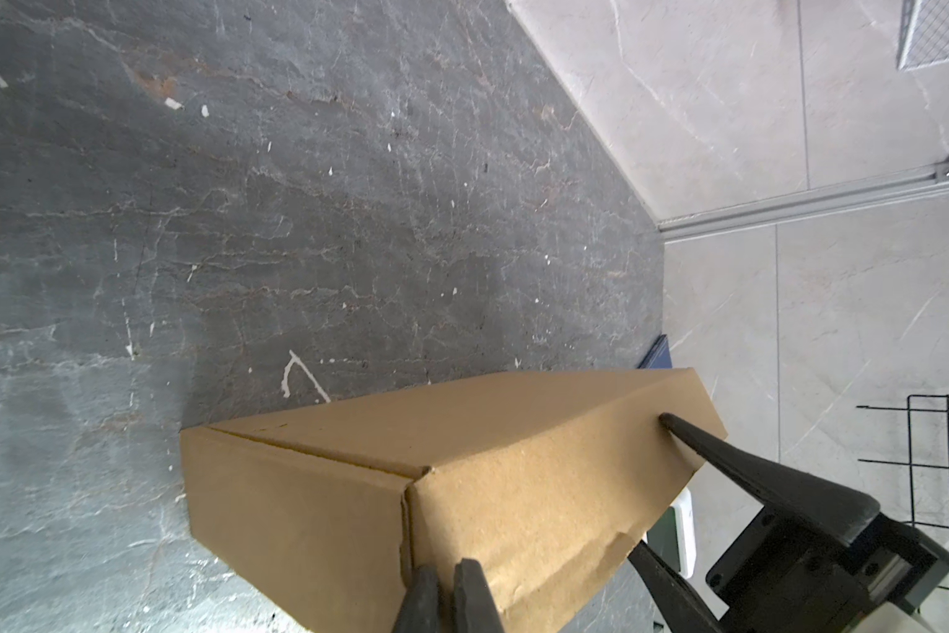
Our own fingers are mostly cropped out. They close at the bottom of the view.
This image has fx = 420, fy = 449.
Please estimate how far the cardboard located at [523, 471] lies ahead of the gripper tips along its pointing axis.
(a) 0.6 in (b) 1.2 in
b

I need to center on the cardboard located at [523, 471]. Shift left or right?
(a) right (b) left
a

